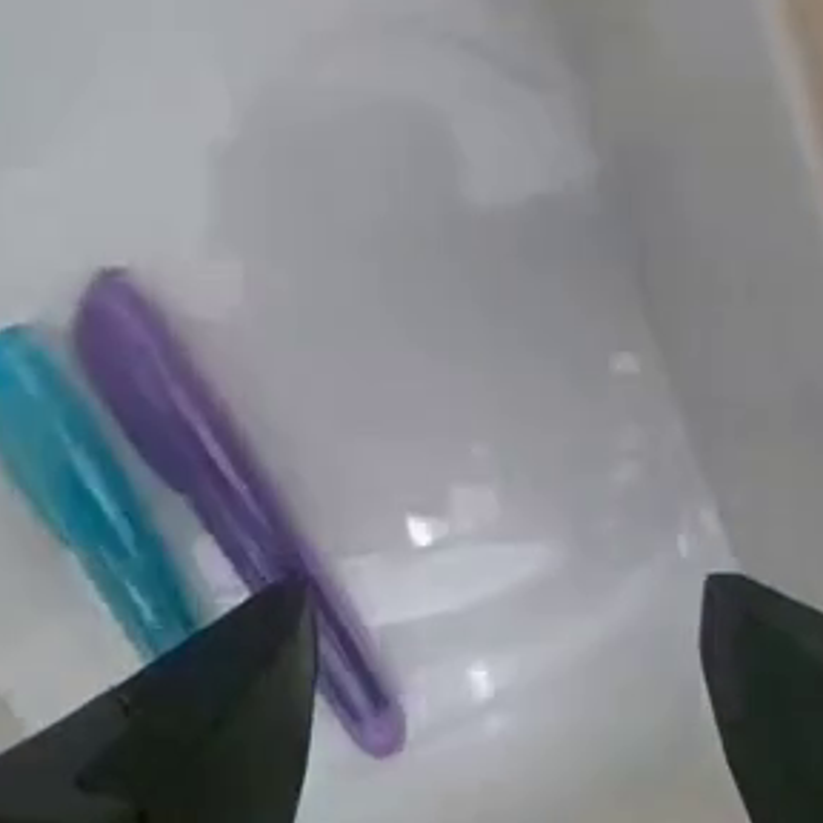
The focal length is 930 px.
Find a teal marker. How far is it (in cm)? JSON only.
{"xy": [84, 498], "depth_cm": 14.2}
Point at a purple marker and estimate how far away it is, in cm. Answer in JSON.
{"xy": [227, 498], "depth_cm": 14.8}
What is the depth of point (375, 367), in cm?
14.8
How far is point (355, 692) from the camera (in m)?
0.159
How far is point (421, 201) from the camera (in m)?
0.143
